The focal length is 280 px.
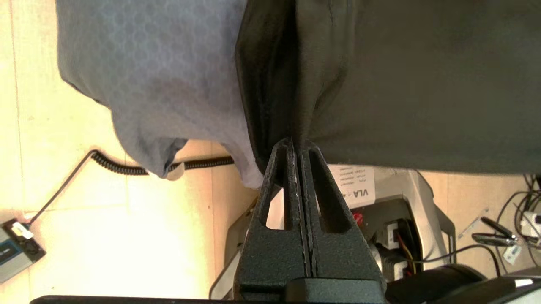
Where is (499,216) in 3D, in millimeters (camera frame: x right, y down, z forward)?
(854, 227, 1021)

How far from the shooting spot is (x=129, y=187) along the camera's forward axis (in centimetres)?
64.0

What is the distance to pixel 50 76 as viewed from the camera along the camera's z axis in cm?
58.2

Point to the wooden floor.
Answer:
[127,236]

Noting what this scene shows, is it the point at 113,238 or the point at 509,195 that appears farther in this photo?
the point at 509,195

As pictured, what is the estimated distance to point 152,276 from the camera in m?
0.667

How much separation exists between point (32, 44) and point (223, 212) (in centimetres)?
54.8

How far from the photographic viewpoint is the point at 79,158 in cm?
60.6

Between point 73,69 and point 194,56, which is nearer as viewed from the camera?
point 194,56

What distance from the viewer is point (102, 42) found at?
0.531 feet

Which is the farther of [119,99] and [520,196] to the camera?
[520,196]

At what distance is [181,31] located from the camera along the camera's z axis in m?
0.150

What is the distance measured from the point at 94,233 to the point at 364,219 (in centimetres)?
59.7

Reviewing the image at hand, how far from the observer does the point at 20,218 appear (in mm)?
579

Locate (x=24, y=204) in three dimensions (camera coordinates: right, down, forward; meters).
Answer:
(-0.520, 0.102, 0.580)

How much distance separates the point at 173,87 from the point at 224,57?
34 millimetres

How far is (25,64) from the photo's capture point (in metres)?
0.567

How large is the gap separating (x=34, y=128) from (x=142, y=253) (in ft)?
1.175
